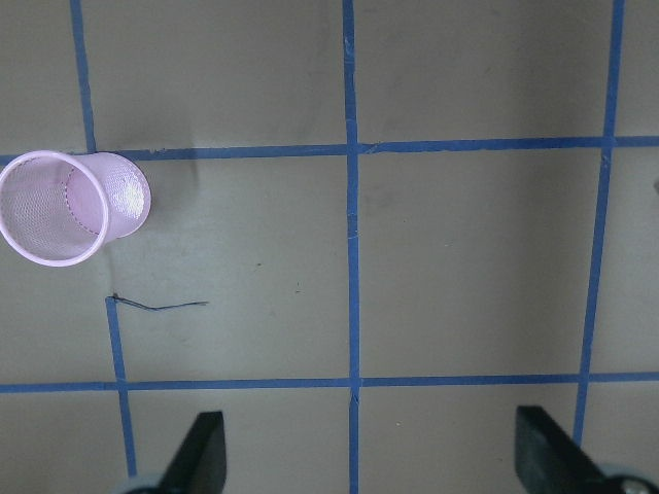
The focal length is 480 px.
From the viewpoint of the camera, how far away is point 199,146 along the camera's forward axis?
453 mm

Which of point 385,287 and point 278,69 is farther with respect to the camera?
point 385,287

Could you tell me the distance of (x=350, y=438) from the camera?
518mm

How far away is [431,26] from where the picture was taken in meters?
0.427

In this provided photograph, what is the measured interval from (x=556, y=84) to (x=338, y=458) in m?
0.437

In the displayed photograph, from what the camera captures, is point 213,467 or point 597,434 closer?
point 213,467

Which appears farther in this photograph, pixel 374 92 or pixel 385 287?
pixel 385 287

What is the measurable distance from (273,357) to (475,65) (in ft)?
1.132

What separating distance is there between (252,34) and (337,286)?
0.249m

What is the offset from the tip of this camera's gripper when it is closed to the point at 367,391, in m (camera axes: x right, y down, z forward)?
(0.026, 0.095, 0.345)

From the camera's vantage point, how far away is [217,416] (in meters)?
0.141

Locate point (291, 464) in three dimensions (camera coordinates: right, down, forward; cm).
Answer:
(-4.4, 24.0, 52.7)

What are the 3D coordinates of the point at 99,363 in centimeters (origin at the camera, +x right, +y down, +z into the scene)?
(-24.4, 12.3, 50.3)

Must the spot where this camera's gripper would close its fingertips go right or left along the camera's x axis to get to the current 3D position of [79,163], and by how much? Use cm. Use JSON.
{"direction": "left", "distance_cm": 20.2}

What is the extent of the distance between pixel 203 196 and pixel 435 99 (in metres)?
0.236

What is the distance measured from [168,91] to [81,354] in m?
0.286

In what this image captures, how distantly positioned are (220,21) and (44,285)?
0.314 meters

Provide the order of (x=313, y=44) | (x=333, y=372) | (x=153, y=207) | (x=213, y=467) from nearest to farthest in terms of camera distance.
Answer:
(x=213, y=467) → (x=313, y=44) → (x=153, y=207) → (x=333, y=372)

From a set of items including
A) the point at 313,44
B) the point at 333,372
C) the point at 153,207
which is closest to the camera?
the point at 313,44

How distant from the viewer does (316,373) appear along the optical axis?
50.2 cm

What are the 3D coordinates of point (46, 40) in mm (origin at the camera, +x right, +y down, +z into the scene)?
(-259, -188, 433)

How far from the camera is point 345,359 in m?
0.498

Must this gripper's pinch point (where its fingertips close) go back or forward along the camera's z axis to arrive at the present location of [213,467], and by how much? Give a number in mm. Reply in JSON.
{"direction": "back", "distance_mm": 28}

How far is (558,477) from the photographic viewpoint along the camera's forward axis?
4.61 inches

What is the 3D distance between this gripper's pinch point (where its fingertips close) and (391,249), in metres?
0.320

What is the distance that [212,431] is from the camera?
13.2 centimetres

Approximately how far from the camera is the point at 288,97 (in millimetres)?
442
